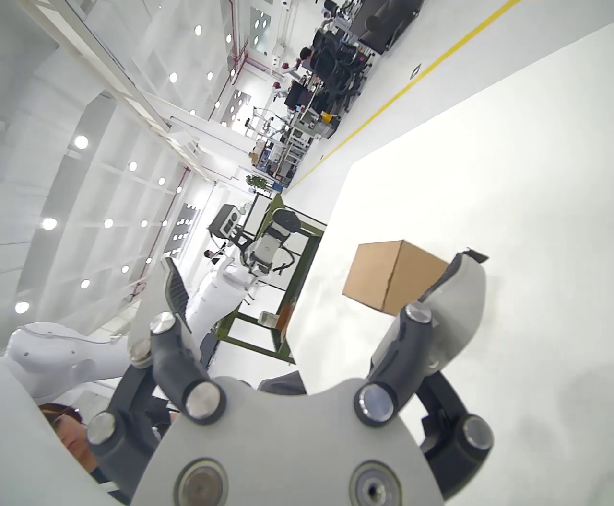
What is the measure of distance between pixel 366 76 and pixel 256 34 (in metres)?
4.25

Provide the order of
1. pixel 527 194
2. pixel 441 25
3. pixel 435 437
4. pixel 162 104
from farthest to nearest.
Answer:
pixel 162 104
pixel 441 25
pixel 527 194
pixel 435 437

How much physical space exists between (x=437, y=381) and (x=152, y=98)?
20.787ft

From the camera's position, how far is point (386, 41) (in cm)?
319.9

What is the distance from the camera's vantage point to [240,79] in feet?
20.78

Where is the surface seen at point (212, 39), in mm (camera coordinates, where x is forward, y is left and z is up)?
(5640, 2126, 5342)

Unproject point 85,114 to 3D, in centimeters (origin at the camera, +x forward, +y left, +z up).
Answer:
(372.9, 360.9, 226.3)

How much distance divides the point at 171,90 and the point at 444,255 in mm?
6716

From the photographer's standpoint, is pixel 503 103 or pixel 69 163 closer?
pixel 503 103

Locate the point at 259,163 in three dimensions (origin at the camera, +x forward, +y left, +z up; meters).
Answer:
(5.985, 0.950, 2.144)

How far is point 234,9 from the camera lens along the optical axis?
570.7cm

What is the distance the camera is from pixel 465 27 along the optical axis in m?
1.61

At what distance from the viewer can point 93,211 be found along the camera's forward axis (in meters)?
4.35

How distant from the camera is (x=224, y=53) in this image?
6.08 metres

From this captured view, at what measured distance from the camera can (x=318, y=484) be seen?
4.4 centimetres

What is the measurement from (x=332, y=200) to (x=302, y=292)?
2.31 m

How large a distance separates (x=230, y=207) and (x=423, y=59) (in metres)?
2.79

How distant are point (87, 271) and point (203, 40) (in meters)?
6.01

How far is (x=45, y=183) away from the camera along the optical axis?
3479 millimetres

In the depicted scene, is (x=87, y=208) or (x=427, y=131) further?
(x=87, y=208)

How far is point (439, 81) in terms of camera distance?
1.70m

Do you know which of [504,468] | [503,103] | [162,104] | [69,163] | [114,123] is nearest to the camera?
[504,468]

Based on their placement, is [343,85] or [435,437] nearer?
[435,437]
